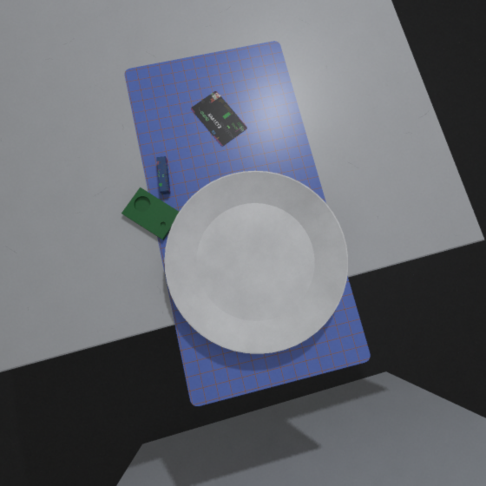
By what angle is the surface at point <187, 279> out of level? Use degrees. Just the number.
34
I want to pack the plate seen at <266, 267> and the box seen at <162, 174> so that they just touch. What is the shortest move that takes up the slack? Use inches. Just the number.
1.7
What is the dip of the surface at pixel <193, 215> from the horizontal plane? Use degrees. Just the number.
34
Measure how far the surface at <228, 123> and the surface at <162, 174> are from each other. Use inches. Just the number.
5.5
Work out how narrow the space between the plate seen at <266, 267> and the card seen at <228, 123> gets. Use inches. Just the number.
2.8
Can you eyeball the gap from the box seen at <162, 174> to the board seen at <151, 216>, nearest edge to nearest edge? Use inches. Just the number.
0.3
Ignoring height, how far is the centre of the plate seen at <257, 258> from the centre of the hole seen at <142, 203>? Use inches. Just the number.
7.7
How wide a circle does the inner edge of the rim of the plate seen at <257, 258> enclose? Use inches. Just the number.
10.3
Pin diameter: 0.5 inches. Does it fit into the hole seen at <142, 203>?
Yes
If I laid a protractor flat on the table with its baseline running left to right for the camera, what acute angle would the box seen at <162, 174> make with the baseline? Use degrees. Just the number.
83
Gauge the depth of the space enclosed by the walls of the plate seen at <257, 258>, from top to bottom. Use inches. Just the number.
1.1
